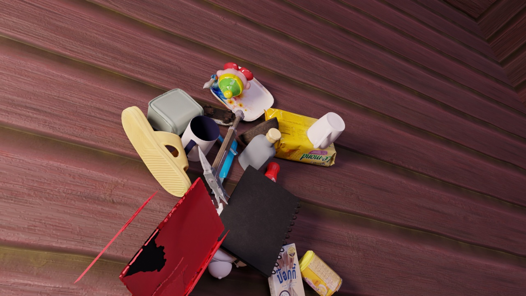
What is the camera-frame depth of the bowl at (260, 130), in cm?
106.9
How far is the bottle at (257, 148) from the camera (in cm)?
99.6
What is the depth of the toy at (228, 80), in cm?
111.7
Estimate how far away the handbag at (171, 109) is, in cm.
98.5
